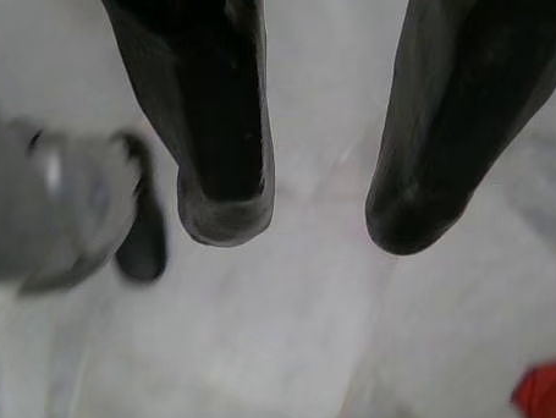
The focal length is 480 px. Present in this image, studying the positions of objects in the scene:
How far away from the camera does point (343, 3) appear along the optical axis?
664 millimetres

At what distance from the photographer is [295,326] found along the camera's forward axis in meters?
0.612

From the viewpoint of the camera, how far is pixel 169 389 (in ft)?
1.925

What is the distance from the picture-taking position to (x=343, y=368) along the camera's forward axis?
0.611m

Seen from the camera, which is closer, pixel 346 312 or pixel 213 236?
pixel 213 236

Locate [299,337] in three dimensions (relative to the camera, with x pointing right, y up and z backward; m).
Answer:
(0.028, -0.166, -0.611)

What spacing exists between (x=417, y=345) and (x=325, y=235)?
0.622ft

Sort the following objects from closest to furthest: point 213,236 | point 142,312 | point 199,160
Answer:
point 199,160
point 213,236
point 142,312

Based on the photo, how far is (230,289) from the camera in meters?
0.610

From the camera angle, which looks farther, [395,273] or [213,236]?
[395,273]

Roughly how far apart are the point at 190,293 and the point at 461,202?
55.6cm

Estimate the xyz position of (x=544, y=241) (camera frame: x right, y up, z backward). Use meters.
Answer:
(0.368, -0.045, -0.657)

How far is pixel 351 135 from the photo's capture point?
64.5cm

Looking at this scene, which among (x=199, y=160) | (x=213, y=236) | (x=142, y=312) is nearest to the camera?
(x=199, y=160)

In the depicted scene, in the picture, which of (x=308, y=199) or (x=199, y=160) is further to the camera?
(x=308, y=199)

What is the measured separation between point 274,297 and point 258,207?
0.541m

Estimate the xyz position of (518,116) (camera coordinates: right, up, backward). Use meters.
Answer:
(0.031, 0.012, -0.062)

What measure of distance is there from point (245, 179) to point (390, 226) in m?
0.034

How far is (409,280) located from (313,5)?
1.277 feet

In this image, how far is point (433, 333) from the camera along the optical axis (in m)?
0.627

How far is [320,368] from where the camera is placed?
0.608 metres

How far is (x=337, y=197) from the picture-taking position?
63.5 centimetres

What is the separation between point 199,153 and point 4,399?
2.101ft
